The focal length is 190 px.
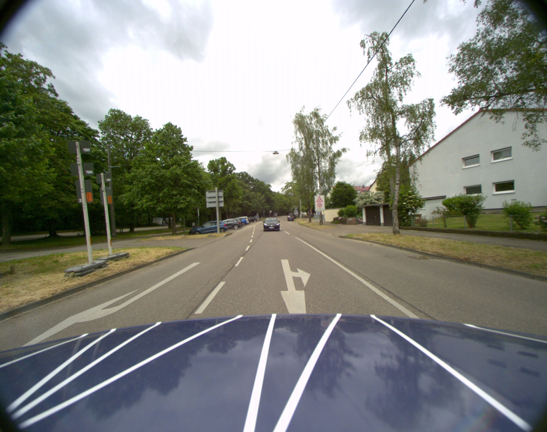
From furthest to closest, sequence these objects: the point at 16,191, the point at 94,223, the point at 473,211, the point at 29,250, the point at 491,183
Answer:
the point at 94,223 > the point at 491,183 > the point at 29,250 > the point at 473,211 > the point at 16,191

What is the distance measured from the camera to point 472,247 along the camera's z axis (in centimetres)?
719

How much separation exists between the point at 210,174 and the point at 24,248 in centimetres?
2600

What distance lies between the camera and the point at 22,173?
5615mm

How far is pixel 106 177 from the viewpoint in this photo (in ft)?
21.3

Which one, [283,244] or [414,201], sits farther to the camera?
[414,201]

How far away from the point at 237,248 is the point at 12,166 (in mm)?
8312

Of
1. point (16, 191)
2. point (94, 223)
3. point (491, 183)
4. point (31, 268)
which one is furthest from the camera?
point (94, 223)

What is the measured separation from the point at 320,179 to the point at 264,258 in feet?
65.7

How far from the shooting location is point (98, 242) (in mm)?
16300

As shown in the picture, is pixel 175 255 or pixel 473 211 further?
pixel 473 211

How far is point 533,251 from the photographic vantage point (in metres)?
6.64

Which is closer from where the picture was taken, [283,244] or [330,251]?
[330,251]

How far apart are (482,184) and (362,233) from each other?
12298mm

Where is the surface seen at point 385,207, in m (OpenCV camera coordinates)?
(11.50, -1.13, 19.96)

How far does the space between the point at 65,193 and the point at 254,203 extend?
4494 cm

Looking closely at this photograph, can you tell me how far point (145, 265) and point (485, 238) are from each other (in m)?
15.4

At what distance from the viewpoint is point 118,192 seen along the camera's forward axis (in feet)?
72.7

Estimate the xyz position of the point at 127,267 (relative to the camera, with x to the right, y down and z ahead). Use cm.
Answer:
(-494, 165, 646)

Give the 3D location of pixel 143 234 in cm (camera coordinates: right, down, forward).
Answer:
(-1554, 194, 2281)

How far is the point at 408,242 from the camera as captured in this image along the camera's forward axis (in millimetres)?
8916

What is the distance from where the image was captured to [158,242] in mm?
15113

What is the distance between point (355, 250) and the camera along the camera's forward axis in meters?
8.75
